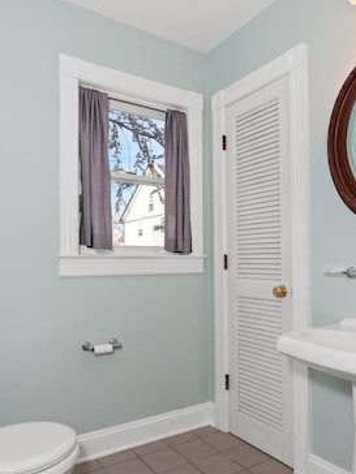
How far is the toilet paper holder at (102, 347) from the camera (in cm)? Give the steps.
Endpoints: (81, 349), (122, 345)
Physical span ≈ 23.7 cm
Span in pixels = √((122 − 81)² + (349 − 345)²) = 41 px
Focal length ≈ 380 px
Distance from the camera = focal length × physical span ÷ span in pixels = 380 × 23.7 ÷ 41 = 219.7 cm
